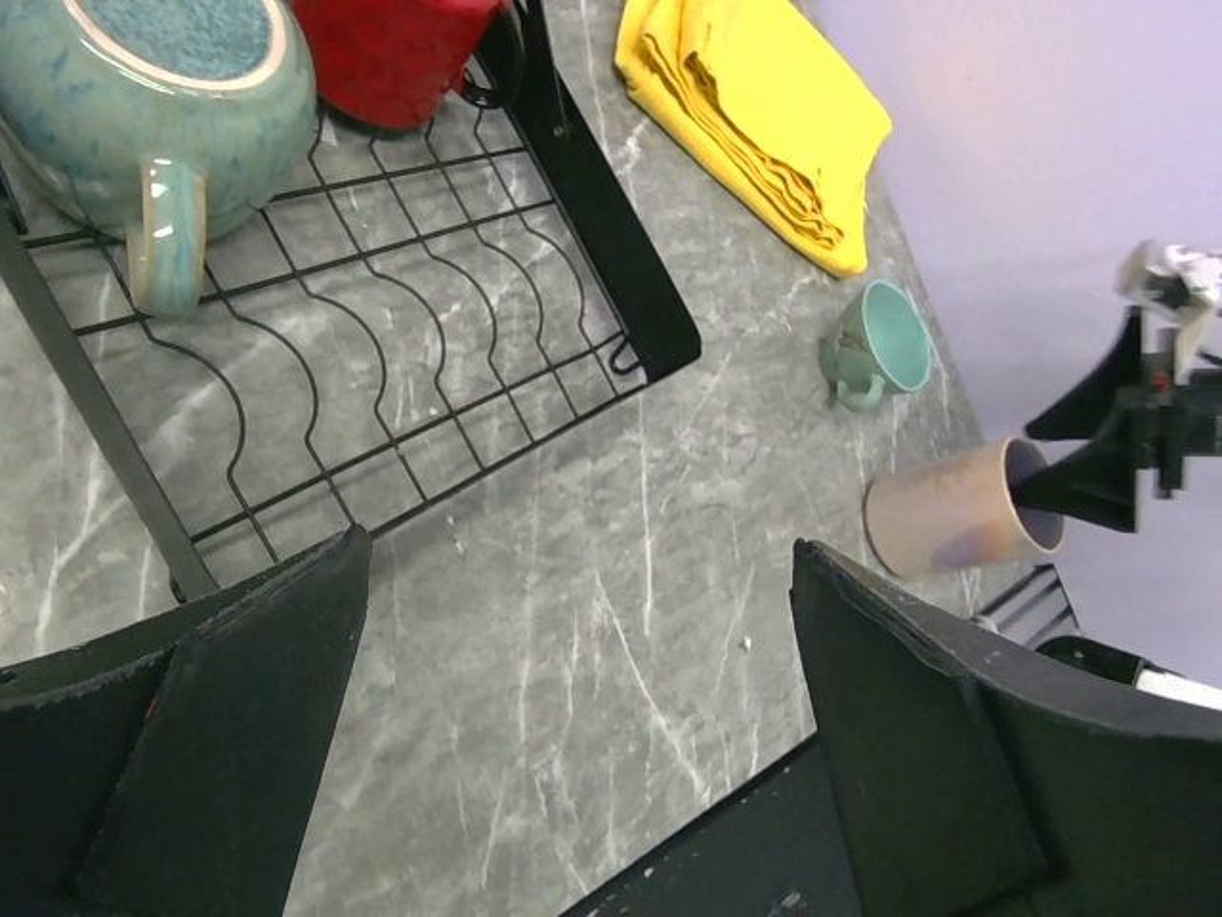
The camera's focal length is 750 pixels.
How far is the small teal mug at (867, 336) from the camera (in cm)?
57.0
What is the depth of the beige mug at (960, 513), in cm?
54.1
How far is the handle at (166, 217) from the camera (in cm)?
25.2
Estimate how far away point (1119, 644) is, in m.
0.73
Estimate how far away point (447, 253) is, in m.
0.42
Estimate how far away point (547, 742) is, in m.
0.38
